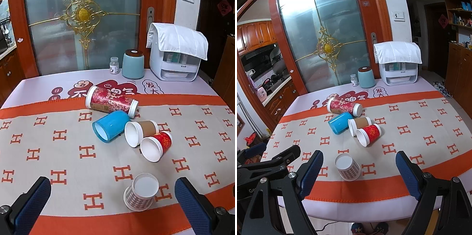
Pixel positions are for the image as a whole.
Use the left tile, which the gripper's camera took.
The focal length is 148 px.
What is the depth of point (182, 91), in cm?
66.0
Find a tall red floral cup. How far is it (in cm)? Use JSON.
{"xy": [112, 103], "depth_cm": 48.5}
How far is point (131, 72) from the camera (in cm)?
68.6
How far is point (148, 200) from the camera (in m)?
0.279
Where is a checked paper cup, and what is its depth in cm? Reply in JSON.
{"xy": [141, 192], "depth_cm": 27.1}
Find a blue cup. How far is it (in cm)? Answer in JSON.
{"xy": [111, 127], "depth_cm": 42.3}
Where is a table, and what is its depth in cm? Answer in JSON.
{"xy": [39, 146], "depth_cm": 44.2}
